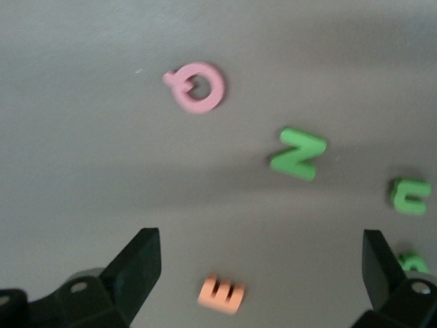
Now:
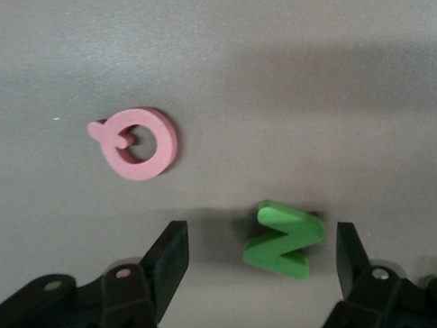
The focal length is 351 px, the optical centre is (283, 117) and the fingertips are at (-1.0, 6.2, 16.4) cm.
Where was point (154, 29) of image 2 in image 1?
[208, 6]
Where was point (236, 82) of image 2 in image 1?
[266, 44]
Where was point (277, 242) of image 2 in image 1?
[294, 154]
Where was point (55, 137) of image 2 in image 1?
[138, 84]
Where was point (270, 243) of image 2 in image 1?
[289, 154]
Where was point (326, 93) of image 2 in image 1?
[327, 51]
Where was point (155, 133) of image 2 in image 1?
[209, 80]
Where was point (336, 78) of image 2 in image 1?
[334, 41]
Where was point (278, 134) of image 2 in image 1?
[294, 81]
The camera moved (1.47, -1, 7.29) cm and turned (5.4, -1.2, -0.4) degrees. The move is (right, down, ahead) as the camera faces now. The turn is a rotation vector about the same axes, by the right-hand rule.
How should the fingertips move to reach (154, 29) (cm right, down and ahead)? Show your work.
Match in image 1: (208, 6)
Lens distortion: small
With the camera's turn undone = (208, 6) rotated by (-5.4, 1.2, 0.4) degrees = (218, 41)
Disparity in x = 218 - 154 = 64 px
Pixels from centre = 218 - 283 = -65 px
Depth = (focal length * move right - pixels from centre * move ahead) / disparity = (351 * 1.47 - (-65) * 7.29) / 64 = (515.97 - (-473.85)) / 64 = 989.82 / 64 = 15.5 cm
Right of the camera = (x - centre x) * depth / focal length = (154 - 283) * 15.5 / 351 = -5.7 cm
Down from the camera = (y - centre y) * depth / focal length = (29 - 117) * 15.5 / 351 = -3.9 cm
Offset = (right, down, depth) - fingertips = (-5.7, -3.9, 15.5) - (-1.0, 6.2, 16.4) = (-4.7, -10.1, -0.9) cm
If I closed now, would that point be between the fingertips? no
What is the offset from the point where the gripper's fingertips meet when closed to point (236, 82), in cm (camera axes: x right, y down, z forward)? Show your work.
Match in image 1: (266, 44)
Lens distortion: small
With the camera's turn undone = (266, 44) rotated by (-5.4, 1.2, 0.4) degrees = (274, 78)
Disparity in x = 274 - 236 = 38 px
Pixels from centre = 274 - 283 = -9 px
Depth = (focal length * move right - pixels from centre * move ahead) / disparity = (351 * 1.47 - (-9) * 7.29) / 38 = (515.97 - (-65.61)) / 38 = 581.58 / 38 = 15.3 cm
Right of the camera = (x - centre x) * depth / focal length = (236 - 283) * 15.3 / 351 = -2.0 cm
Down from the camera = (y - centre y) * depth / focal length = (82 - 117) * 15.3 / 351 = -1.5 cm
Offset = (right, down, depth) - fingertips = (-2.0, -1.5, 15.3) - (-1.0, 6.2, 16.4) = (-1.0, -7.7, -1.1) cm
If I closed now, would that point be between the fingertips? no
